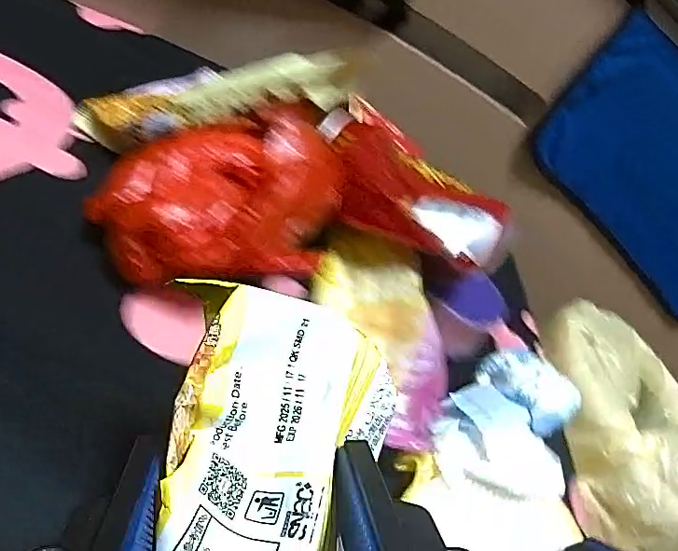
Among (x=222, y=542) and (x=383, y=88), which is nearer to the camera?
(x=222, y=542)

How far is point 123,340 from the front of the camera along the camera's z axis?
0.21m

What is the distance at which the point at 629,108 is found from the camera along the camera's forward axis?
47.7cm

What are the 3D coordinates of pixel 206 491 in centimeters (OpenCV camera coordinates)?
(-2.4, 4.0, 9.9)

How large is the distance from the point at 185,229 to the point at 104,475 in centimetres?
9.5

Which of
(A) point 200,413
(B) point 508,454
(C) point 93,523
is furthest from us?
(B) point 508,454

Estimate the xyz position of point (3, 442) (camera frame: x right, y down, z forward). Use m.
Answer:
(-0.105, 0.053, 0.153)

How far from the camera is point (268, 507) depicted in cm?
9.9

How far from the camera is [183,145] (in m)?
0.23

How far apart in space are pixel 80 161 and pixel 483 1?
0.35 metres

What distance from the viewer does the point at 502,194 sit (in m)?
0.54

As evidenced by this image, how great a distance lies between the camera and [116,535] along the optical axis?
0.08m

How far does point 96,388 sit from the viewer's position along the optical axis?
0.19 m

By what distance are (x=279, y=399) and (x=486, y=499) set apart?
0.465 ft

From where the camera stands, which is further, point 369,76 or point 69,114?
point 369,76

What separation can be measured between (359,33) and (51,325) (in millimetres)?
363

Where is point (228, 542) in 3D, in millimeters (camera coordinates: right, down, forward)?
(-19, 48, 95)

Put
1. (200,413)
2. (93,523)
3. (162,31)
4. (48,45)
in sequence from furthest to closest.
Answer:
(162,31) > (48,45) > (200,413) > (93,523)

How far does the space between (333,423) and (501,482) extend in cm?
13.6

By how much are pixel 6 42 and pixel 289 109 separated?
0.24 metres

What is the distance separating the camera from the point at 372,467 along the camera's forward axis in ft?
0.35

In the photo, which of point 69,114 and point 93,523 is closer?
point 93,523

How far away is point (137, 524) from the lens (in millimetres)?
83
